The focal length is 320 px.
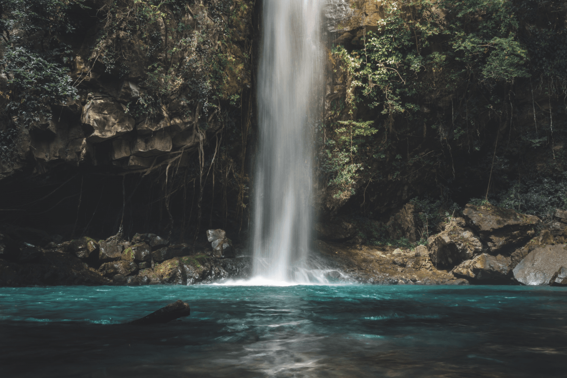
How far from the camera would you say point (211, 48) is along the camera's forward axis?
10836 mm

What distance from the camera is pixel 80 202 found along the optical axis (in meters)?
10.6

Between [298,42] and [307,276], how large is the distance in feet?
30.1

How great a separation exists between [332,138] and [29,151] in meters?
10.0

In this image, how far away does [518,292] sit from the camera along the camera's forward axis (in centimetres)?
730

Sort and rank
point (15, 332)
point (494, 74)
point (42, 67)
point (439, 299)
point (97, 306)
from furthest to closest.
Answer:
point (494, 74), point (42, 67), point (439, 299), point (97, 306), point (15, 332)

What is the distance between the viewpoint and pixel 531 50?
11922mm

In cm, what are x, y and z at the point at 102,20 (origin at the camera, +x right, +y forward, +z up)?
(-540, 947, 501)

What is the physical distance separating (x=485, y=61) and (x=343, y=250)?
899 centimetres

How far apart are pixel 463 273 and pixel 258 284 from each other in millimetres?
6704

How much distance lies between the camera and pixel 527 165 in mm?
12992

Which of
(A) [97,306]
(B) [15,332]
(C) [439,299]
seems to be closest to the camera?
(B) [15,332]

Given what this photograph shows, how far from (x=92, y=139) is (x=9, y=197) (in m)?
3.46

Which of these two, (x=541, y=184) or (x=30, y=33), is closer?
(x=30, y=33)

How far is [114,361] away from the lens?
2221 mm

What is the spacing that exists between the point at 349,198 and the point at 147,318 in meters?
10.5

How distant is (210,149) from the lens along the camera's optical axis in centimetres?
1189

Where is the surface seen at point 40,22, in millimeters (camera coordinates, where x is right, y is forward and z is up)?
(-6777, 8844, 4650)

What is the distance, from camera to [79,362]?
2199mm

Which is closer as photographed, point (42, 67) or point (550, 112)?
point (42, 67)

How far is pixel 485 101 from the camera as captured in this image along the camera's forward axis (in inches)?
498

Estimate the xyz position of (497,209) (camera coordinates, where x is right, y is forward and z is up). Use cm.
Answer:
(775, 1152, -75)

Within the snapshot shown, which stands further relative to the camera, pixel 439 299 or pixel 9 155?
pixel 9 155
